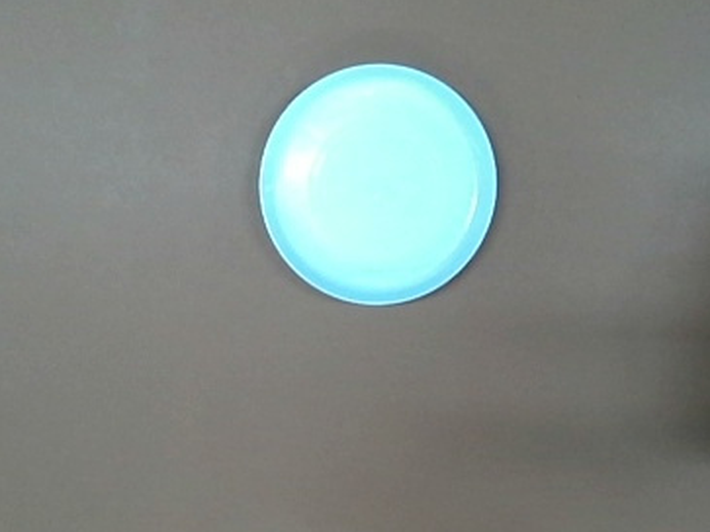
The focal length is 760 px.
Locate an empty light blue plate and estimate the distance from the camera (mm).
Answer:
(378, 184), 614 mm

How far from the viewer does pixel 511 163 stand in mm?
614

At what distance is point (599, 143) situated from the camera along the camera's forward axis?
1.999ft

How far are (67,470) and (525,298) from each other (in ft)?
1.378

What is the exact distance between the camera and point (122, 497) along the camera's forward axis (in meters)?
0.645

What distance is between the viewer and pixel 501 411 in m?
0.625

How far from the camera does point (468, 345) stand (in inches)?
24.53

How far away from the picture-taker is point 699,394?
0.616m

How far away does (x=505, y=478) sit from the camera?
0.628m

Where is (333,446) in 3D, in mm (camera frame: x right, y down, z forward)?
(-18, 154, 634)

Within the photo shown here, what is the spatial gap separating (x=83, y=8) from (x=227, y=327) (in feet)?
0.917

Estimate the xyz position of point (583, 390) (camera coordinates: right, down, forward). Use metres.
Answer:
(0.189, 0.103, 0.620)

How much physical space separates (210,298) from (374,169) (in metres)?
0.172

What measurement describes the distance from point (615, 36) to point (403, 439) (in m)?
0.361

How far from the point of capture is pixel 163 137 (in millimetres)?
626
